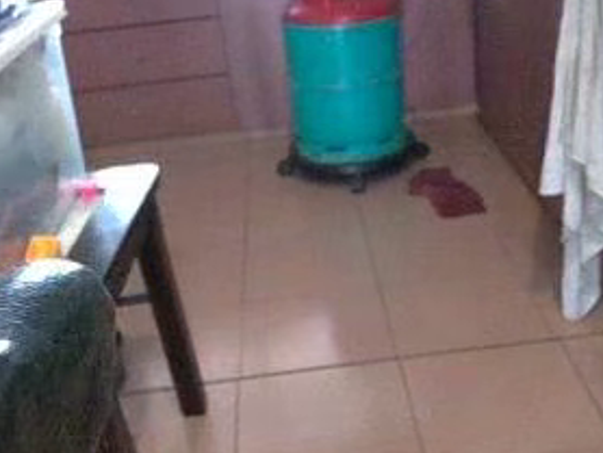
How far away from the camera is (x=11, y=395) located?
7.3 centimetres

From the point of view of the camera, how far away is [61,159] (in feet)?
3.719

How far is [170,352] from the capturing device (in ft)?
4.431

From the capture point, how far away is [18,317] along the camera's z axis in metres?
0.084

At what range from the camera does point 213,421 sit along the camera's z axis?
1406 mm

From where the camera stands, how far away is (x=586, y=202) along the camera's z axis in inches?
53.97

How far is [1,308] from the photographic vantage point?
8.6cm

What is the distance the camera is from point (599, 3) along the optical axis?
1.229 m

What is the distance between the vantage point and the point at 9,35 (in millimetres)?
997

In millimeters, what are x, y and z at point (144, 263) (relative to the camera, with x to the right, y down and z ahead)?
(-222, 54, 1273)
